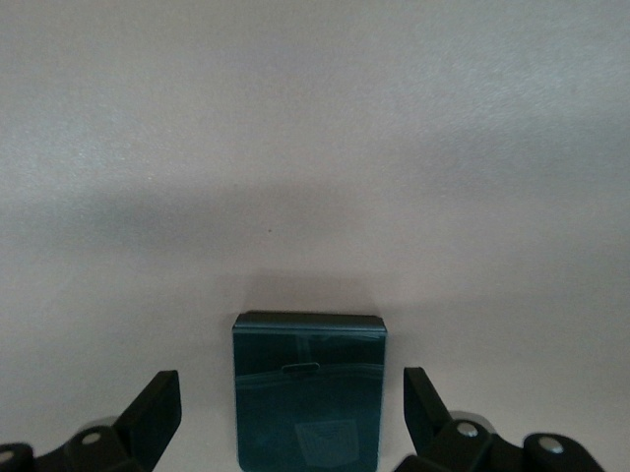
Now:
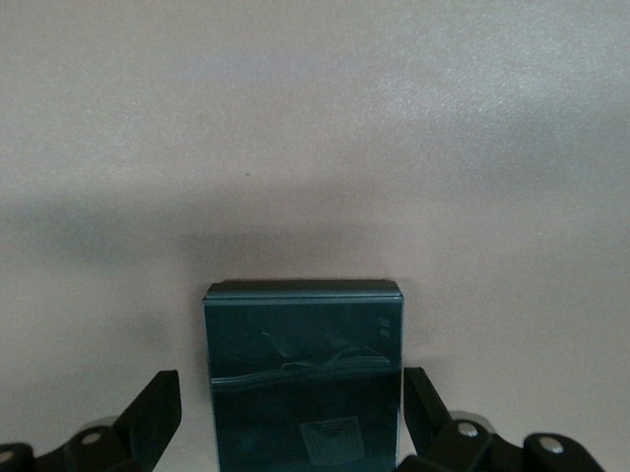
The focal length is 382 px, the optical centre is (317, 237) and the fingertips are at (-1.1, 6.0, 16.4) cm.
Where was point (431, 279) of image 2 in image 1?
[413, 308]
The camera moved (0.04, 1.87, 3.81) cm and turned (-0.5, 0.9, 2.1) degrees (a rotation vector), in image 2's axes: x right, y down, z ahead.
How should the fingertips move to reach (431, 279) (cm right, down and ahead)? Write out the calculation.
Match in image 1: (413, 308)
Lens distortion: small
With the camera's turn undone = (413, 308) rotated by (0.5, -0.9, -2.1) degrees = (409, 301)
Parallax in x = 409 - 431 = -22 px
Pixels from centre = 409 - 317 = 92 px
Depth = (focal length · move right - pixels from centre · move ahead) / parallax = (382 · 0.04 - 92 · 3.81) / (-22) = (15.28 - 350.52) / (-22) = -335.24 / (-22) = 15.2 cm
Right of the camera = (x - centre x) · depth / focal length = (431 - 317) · 15.2 / 382 = 4.5 cm
Down from the camera = (y - centre y) · depth / focal length = (279 - 237) · 15.2 / 382 = 1.7 cm
Offset = (right, down, depth) - fingertips = (4.5, 1.7, 15.2) - (-1.1, 6.0, 16.4) = (5.6, -4.3, -1.2) cm
Would the fingertips close on that exact spot? no
